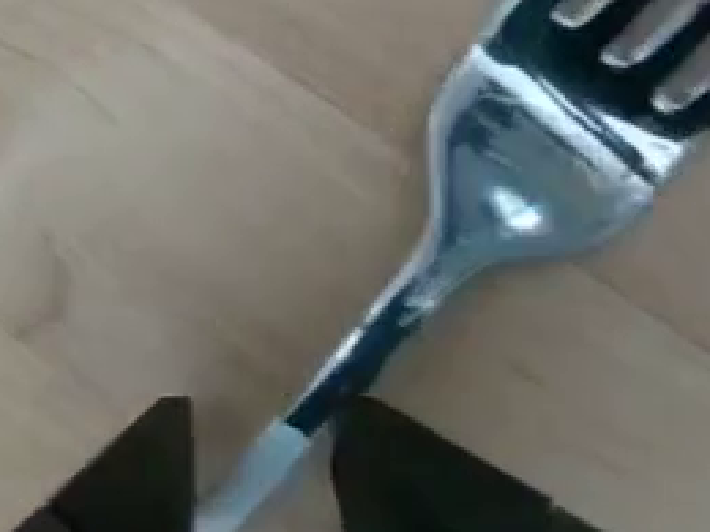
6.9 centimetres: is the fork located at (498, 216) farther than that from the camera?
yes

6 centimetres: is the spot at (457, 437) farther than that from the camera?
yes

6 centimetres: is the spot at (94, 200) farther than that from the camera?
yes

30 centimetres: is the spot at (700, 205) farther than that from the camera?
no

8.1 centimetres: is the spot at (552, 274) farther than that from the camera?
yes

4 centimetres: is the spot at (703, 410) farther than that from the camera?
yes

